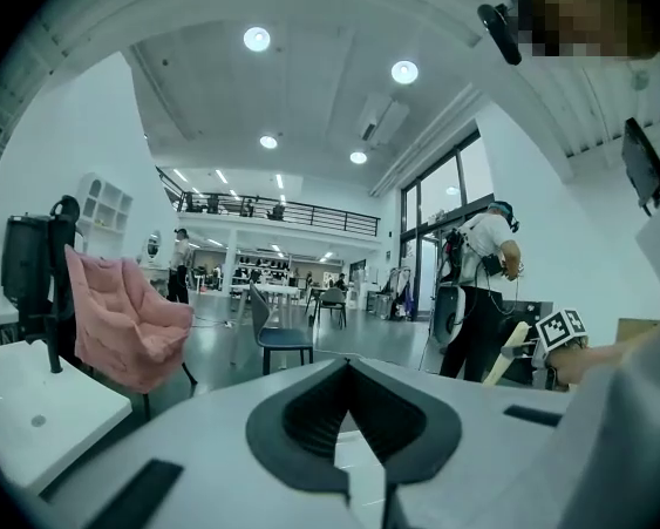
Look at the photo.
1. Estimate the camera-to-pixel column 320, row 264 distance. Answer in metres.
7.15
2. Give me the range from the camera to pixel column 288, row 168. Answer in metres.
6.49
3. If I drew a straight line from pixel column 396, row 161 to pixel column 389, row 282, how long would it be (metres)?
3.75
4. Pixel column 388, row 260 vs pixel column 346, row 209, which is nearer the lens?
pixel column 388, row 260
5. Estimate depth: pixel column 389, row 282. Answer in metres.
5.29
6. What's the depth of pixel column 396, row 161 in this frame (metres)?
4.73
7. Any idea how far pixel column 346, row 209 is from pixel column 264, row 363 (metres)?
6.36
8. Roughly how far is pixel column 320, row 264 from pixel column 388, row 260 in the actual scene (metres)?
2.76
